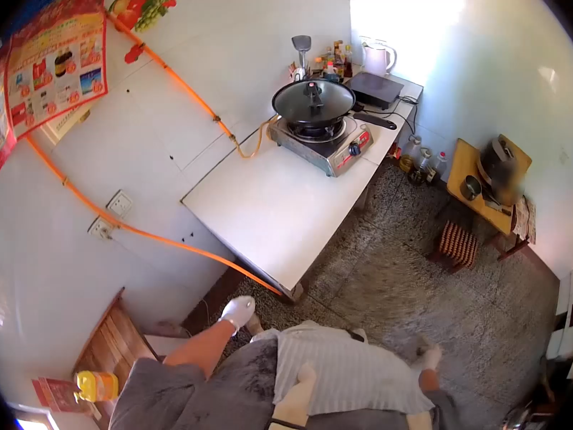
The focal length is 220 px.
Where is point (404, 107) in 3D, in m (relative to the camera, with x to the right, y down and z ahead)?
(0.682, -0.616, 1.027)

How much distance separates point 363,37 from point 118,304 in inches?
86.53

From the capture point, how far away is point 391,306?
1195mm

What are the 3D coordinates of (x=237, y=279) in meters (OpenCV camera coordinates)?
(-0.331, 0.438, 1.424)

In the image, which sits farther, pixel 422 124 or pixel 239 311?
pixel 422 124

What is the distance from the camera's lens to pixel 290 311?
50.58 inches

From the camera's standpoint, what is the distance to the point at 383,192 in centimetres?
164.8

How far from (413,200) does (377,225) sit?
0.43 meters

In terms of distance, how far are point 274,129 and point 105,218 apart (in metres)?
0.76

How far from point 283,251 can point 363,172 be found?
43.0 centimetres

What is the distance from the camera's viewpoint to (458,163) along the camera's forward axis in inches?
44.87

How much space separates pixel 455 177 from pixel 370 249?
0.78 metres

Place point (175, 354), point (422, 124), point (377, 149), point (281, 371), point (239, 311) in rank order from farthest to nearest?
point (422, 124)
point (377, 149)
point (239, 311)
point (175, 354)
point (281, 371)

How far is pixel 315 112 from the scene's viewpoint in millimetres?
725

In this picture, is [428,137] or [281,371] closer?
[281,371]

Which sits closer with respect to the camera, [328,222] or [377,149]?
[328,222]

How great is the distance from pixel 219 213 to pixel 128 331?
681 mm

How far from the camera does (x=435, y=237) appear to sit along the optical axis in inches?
55.00

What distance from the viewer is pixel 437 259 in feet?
4.30

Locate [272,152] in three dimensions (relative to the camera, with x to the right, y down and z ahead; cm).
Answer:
(-5.6, -26.0, 89.0)

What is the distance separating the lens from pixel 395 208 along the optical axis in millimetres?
1572

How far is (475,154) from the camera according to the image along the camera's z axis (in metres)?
1.09

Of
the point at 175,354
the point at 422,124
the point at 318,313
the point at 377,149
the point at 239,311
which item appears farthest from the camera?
the point at 422,124
